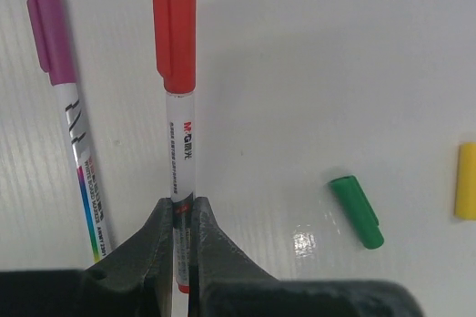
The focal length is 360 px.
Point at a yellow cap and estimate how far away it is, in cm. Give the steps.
Location: (471, 153)
Edges: (466, 219), (474, 143)
Span in pixels = √((474 - 466)² + (219 - 143)²) = 76 px
Actual span ≈ 4.1 cm
Distance = focal length · actual span / span in pixels = 360 · 4.1 / 76 = 19.4 cm
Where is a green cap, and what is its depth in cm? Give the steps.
Location: (347, 189)
Edges: (349, 217), (369, 205)
Span in pixels = √((369 - 349)² + (217 - 205)²) = 23 px
Actual span ≈ 1.2 cm
Distance = focal length · actual span / span in pixels = 360 · 1.2 / 23 = 18.8 cm
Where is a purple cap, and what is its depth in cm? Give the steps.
Location: (45, 5)
Edges: (35, 41), (67, 35)
Span in pixels = √((67 - 35)² + (41 - 35)²) = 33 px
Actual span ≈ 1.3 cm
Distance = focal length · actual span / span in pixels = 360 · 1.3 / 33 = 14.2 cm
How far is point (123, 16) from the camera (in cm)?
16.5
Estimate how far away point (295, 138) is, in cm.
18.1
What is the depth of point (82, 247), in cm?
16.8
